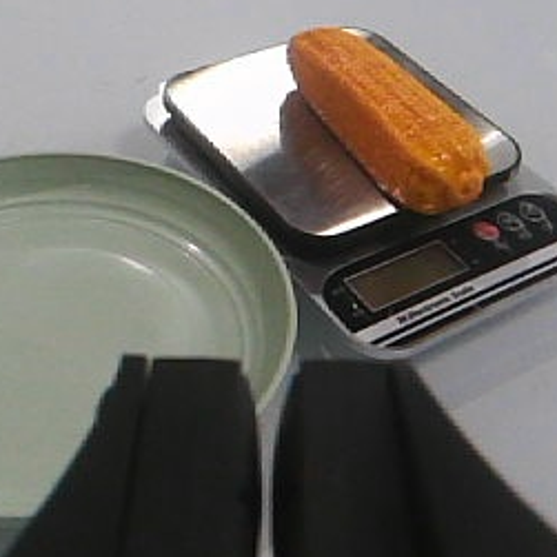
Toward the scale at (398, 276), the corn must move in the image in this vertical direction: down.
the way the corn has to move sideways to be horizontally centred in the shot: left.
To reach the horizontal middle of the picture, the scale at (398, 276) must slide left.
